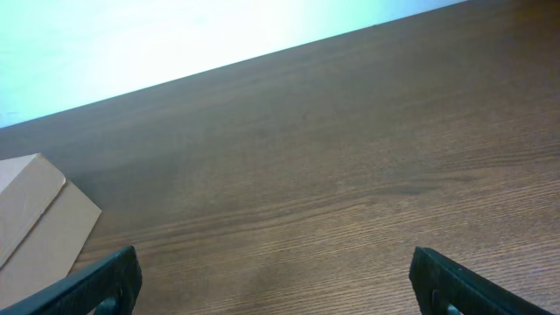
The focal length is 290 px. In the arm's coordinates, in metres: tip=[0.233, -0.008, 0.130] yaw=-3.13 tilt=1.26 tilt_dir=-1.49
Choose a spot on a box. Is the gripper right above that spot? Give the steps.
Box: pixel (49, 214)
Where the gripper would land: below the picture
Offset right in the picture ≈ -0.251 m
Offset up in the picture ≈ 0.118 m
Picture right, in the arm's axes = (cos(yaw), sin(yaw)) = (cos(-3.13), sin(-3.13)) = (-1.000, -0.012)
Picture up, in the arm's axes = (-sin(yaw), cos(yaw)) = (0.012, -1.000)
Move = offset right × picture right + offset up × picture up = -0.251 × (-1.000, -0.012) + 0.118 × (0.012, -1.000) = (0.252, -0.115) m
New position = tip + move = (0.233, -0.008) + (0.252, -0.115) = (0.485, -0.123) m
Distance to move = √(0.252² + (-0.115)²) = 0.277 m
Lined up (within 0.02 m)? 0.277 ≥ 0.02, so no
